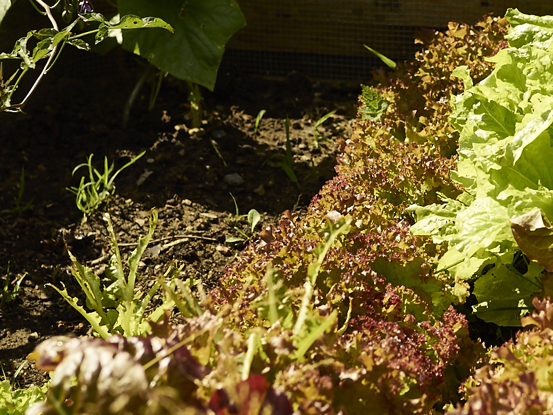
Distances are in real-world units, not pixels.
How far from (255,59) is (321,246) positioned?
76.3 inches

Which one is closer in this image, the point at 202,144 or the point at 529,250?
the point at 529,250

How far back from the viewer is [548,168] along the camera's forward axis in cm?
207

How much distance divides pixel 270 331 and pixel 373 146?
1088mm

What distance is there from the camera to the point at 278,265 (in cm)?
197

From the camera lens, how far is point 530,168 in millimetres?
2086

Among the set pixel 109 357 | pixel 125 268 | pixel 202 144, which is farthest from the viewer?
pixel 202 144

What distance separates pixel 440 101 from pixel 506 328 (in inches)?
26.9

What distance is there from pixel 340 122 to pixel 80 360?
2091 millimetres

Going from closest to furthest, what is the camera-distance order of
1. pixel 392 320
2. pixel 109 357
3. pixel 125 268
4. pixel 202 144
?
1. pixel 109 357
2. pixel 392 320
3. pixel 125 268
4. pixel 202 144

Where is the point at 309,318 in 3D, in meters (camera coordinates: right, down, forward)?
(0.05, 0.17, 1.63)

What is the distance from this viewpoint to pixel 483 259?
6.64ft

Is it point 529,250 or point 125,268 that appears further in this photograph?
point 125,268

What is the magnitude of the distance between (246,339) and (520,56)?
3.79ft

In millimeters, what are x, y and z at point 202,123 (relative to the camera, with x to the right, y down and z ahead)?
(-232, -268, 3363)

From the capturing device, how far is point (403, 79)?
2948 millimetres

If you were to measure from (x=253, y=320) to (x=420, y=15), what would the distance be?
6.25 ft

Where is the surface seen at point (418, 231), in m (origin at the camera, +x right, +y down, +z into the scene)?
(0.30, 0.05, 2.18)

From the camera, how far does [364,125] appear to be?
275cm

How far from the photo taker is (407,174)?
2.39 meters

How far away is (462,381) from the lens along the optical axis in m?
1.99

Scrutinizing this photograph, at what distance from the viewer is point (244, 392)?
1359mm
